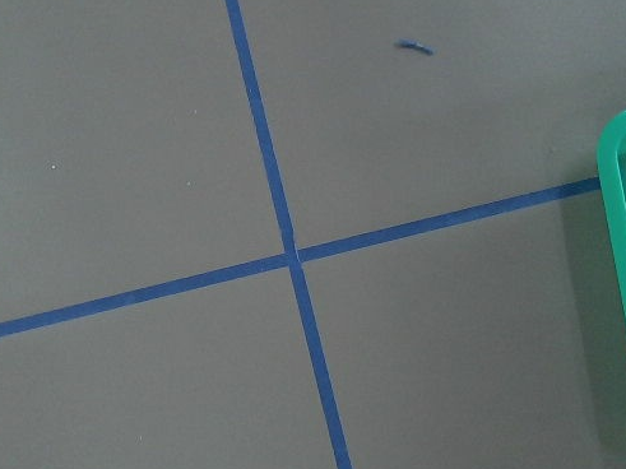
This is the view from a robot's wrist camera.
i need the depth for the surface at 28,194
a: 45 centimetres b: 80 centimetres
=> a
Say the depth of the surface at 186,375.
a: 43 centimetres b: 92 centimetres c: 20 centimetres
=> a
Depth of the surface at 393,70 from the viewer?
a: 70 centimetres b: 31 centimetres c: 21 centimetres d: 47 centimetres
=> d
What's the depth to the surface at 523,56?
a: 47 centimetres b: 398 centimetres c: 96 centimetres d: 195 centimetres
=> a
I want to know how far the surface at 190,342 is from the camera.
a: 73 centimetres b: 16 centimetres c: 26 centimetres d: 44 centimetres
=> d
